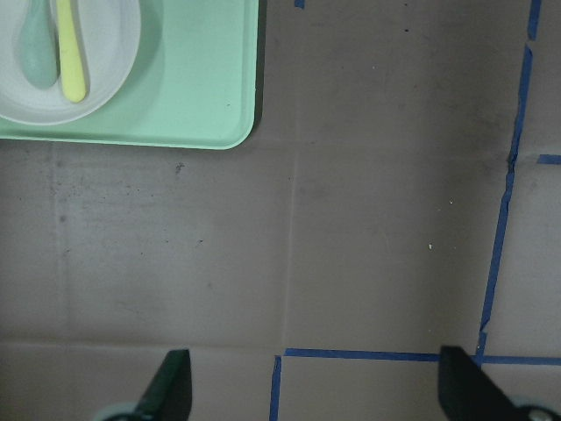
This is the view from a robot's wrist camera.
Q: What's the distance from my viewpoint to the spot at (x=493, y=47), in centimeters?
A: Approximately 41.0 centimeters.
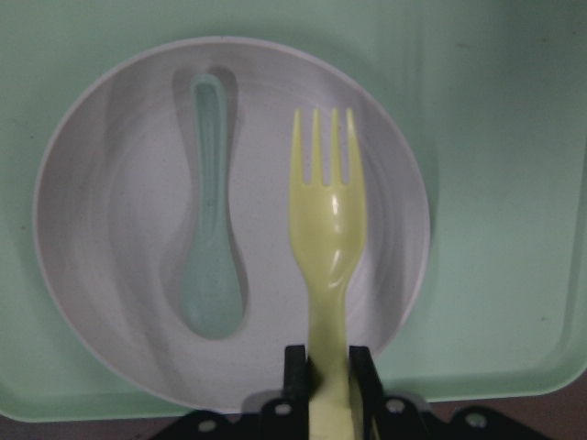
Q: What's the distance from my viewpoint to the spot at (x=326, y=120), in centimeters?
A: Approximately 21.2 centimeters.
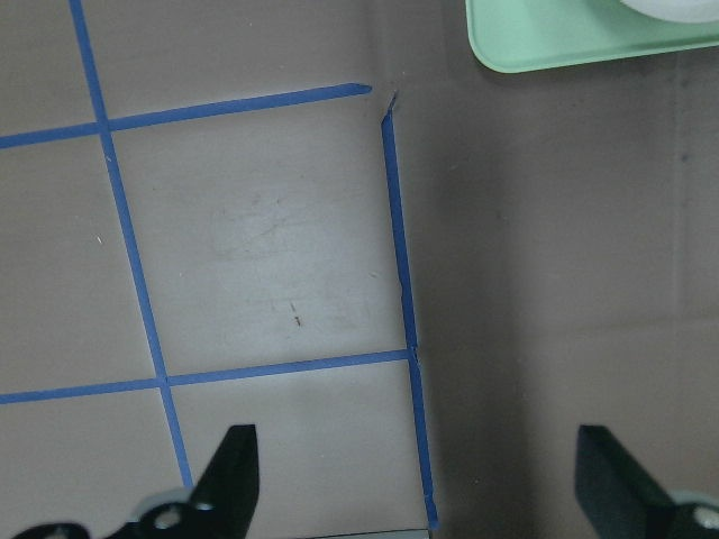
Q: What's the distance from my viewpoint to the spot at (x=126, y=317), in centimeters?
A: Approximately 49.1 centimeters.
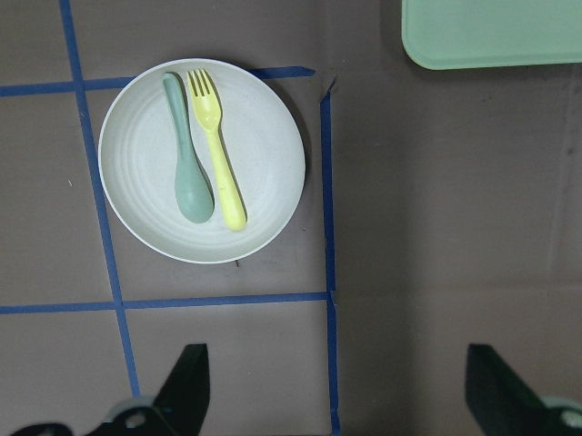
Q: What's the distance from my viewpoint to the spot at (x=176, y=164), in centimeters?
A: Approximately 43.2 centimeters.
